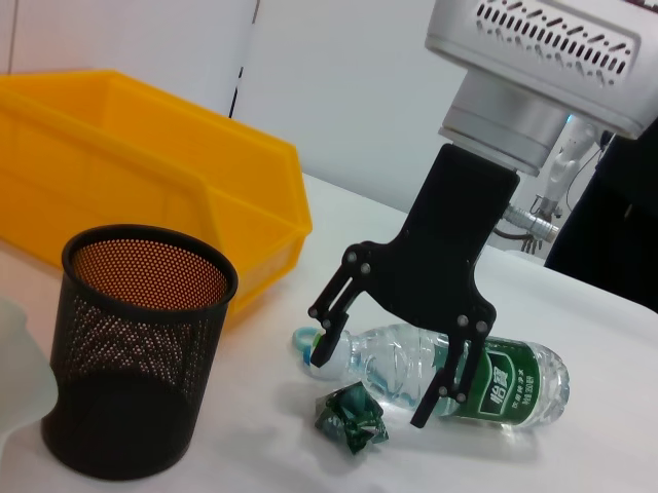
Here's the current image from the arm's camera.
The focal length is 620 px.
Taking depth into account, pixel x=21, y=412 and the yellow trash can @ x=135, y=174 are 17.1 cm apart.
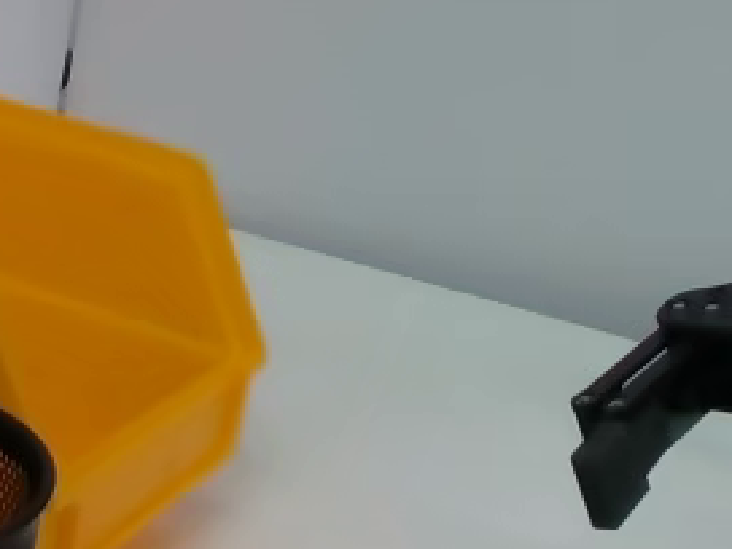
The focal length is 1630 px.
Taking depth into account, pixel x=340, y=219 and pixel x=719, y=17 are 23.1 cm apart.
